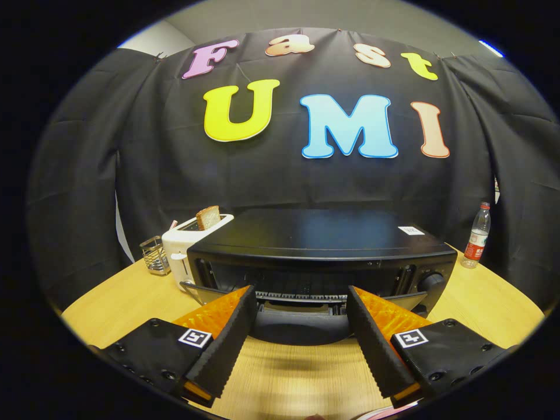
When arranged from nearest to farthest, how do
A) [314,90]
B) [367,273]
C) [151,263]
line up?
1. [367,273]
2. [151,263]
3. [314,90]

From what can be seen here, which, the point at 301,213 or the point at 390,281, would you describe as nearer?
the point at 390,281

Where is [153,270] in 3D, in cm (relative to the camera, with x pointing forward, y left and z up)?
(43.4, 37.4, -19.1)

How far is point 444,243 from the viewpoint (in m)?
0.17

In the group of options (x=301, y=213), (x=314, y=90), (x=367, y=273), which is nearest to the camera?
(x=367, y=273)

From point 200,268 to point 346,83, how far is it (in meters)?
0.82

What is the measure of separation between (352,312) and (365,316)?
0.03 metres

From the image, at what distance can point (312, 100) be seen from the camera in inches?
23.12

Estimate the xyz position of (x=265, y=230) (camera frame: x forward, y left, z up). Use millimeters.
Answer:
(269, 21, -33)

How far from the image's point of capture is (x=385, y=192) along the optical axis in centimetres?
59.4

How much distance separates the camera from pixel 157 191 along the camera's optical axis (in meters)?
0.70

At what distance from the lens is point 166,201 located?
69.9 centimetres

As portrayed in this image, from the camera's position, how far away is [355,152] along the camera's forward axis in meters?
0.59

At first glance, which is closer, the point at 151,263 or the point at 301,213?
the point at 301,213

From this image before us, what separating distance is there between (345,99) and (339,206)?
471mm

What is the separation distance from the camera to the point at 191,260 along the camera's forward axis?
20.7 cm

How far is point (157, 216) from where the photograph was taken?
71.3 cm

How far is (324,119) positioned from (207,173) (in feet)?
1.55

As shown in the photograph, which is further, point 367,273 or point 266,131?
point 266,131

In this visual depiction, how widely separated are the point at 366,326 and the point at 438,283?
149 millimetres

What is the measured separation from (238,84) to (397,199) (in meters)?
0.82

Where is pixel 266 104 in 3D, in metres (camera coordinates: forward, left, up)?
(0.614, 0.065, 0.450)

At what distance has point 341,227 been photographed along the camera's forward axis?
26.6cm
